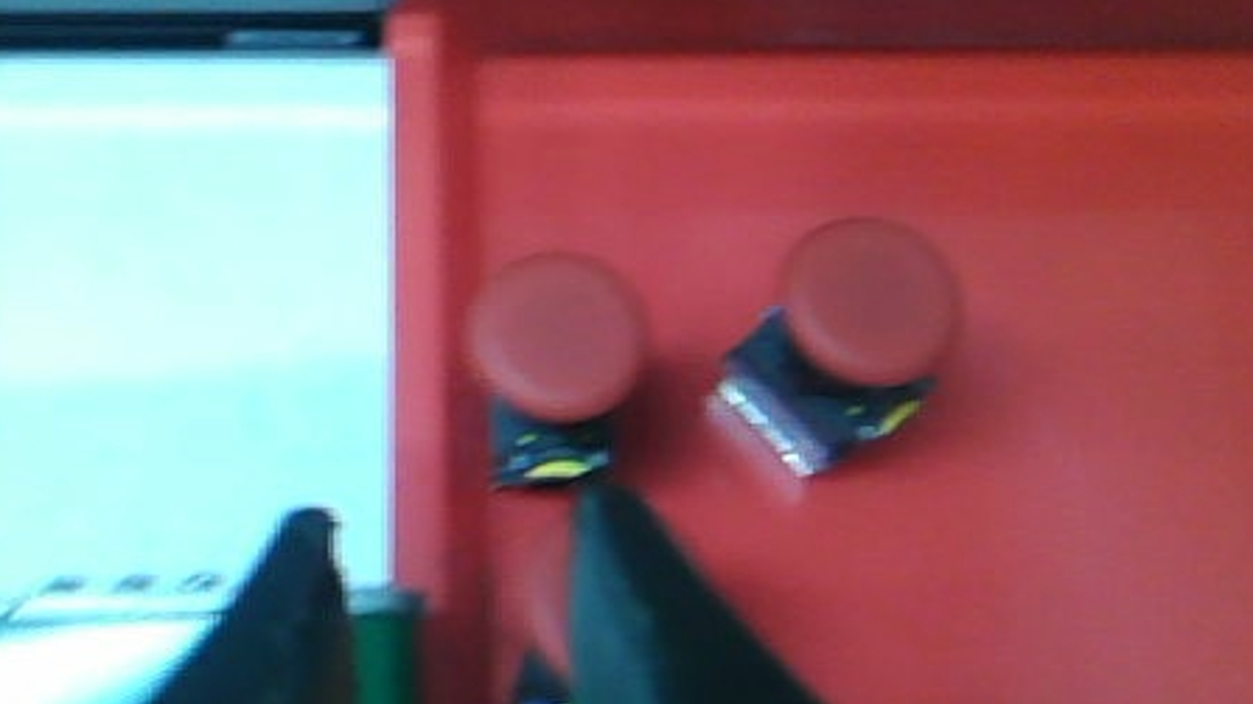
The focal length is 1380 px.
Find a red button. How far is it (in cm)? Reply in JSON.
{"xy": [870, 295], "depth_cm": 29.4}
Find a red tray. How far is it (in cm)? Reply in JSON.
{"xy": [1069, 596], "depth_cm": 33.9}
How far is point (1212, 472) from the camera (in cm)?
35.2
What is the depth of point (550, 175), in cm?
39.0
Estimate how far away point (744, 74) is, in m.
0.403
